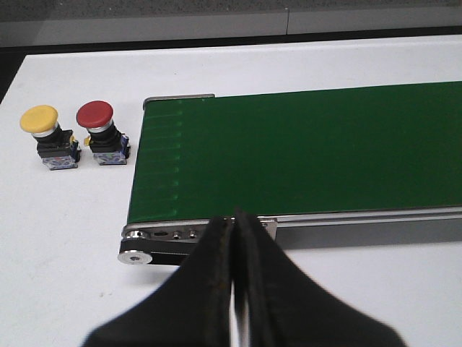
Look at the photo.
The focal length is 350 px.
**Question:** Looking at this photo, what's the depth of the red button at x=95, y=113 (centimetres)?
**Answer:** 37.6 cm.

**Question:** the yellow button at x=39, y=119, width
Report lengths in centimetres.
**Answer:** 3.7 cm.

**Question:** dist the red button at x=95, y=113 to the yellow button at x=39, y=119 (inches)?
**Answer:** 2.3 in.

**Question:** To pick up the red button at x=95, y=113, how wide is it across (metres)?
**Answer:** 0.037 m.

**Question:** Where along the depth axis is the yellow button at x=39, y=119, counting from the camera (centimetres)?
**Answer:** 37.4 cm.

